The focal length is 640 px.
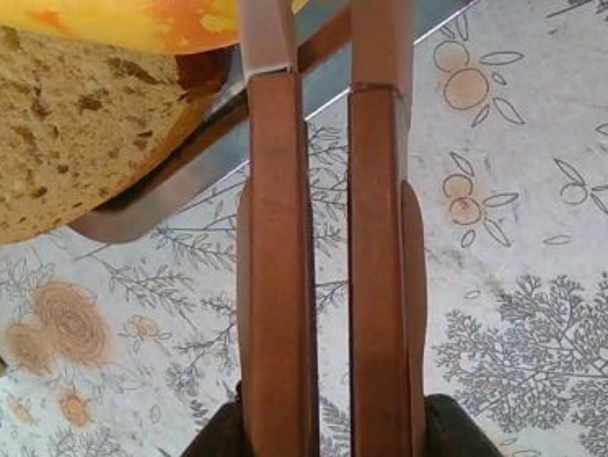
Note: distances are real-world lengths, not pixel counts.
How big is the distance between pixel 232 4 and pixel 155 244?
0.471ft

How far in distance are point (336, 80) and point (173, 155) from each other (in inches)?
2.79

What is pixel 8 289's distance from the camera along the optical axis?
30.6 centimetres

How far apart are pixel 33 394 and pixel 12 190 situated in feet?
0.514

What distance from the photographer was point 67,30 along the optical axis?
5.20 inches

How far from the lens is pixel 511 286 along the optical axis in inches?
7.60

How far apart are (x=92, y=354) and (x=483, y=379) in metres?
0.181

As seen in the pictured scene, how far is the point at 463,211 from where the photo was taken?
0.623ft

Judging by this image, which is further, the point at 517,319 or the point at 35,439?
the point at 35,439

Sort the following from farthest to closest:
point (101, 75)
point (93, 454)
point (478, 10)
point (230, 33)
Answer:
1. point (93, 454)
2. point (101, 75)
3. point (478, 10)
4. point (230, 33)

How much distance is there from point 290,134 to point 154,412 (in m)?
0.245

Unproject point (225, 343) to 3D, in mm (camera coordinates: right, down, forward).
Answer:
(-31, 46, 257)

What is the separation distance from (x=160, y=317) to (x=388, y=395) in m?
0.203

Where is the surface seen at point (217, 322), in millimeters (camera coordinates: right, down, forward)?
(-34, 37, 254)

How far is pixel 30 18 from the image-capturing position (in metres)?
0.129

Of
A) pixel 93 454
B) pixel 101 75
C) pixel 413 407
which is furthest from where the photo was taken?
pixel 93 454

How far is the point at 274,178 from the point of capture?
0.266 feet

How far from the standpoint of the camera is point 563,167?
0.172 metres

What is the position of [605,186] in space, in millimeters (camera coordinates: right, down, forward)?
(82, -11, 169)

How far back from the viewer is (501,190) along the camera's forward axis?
0.182 metres

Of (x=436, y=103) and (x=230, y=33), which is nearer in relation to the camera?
(x=230, y=33)

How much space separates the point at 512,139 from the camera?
17.5 cm

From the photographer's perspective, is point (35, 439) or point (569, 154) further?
point (35, 439)
